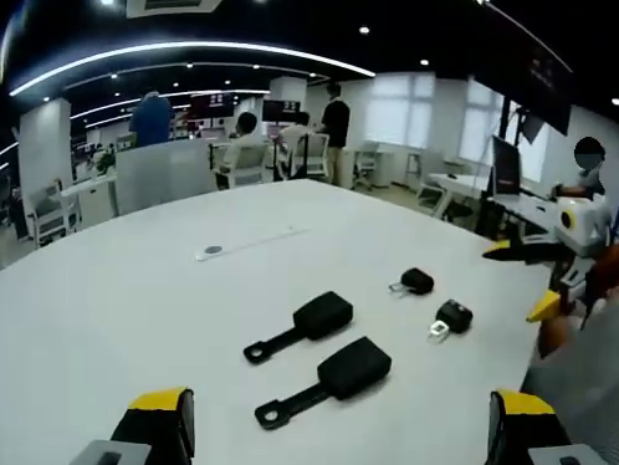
- Estimate the camera's range to the surface at x=301, y=183. Use metres. Digits only.
= 1.19
- Estimate the camera's range to the surface at x=518, y=274. Use metres. Digits only.
= 0.48
- Estimate the camera's range to the surface at x=430, y=280. Use metres. Digits only.
= 0.42
- Estimate the camera's range to the surface at x=379, y=124. Use metres. Digits only.
= 4.47
- Estimate the camera's range to the surface at x=262, y=80. Use metres. Digits only.
= 5.48
